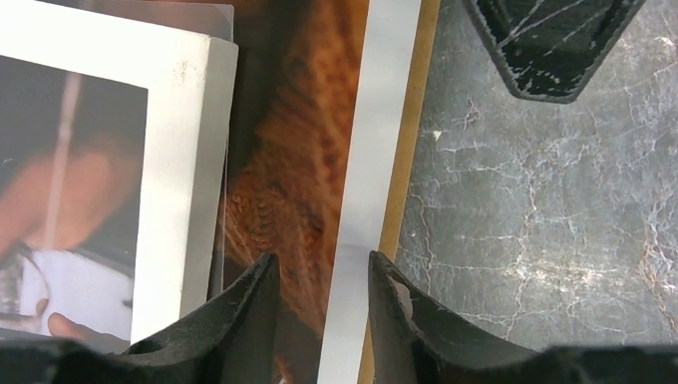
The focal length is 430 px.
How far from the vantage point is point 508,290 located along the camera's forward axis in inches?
6.05

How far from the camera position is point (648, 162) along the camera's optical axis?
13.7cm

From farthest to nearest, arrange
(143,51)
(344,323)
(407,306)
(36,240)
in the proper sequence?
(36,240), (344,323), (143,51), (407,306)

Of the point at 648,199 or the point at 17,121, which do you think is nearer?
the point at 648,199

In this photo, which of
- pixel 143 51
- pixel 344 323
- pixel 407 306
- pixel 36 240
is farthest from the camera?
pixel 36 240

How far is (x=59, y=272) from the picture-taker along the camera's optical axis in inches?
7.44

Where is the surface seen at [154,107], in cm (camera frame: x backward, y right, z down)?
(-14.3, -6.2, -2.8)

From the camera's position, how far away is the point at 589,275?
0.482ft

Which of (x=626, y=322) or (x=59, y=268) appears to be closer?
(x=626, y=322)

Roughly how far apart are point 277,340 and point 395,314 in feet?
0.318

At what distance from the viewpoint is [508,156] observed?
0.146 metres

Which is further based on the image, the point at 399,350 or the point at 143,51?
the point at 143,51

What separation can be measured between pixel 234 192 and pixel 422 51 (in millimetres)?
83

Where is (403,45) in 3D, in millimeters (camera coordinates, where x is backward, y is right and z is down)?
(-142, 21, -47)

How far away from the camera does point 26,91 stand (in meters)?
0.170

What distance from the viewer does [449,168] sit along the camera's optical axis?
0.150 metres

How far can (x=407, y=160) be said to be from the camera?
14.9cm

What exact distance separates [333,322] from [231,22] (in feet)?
0.380

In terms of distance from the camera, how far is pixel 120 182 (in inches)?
6.72

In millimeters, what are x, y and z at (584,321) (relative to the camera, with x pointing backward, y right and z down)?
(-150, 86, 45)

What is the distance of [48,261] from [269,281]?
13.2cm

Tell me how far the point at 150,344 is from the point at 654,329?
15.9cm
